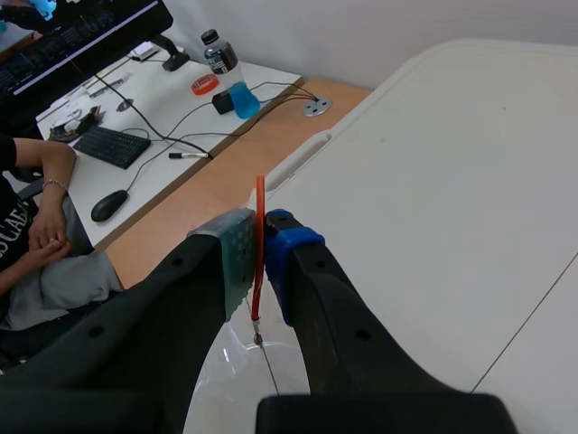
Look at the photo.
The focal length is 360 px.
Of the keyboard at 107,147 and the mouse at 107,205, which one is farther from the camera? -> keyboard
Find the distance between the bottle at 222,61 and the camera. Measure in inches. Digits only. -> 32.6
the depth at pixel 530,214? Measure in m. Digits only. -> 0.275
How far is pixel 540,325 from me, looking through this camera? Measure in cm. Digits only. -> 22.6
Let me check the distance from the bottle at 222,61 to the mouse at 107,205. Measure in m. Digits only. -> 0.450
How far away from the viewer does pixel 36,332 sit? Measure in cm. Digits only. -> 103.3
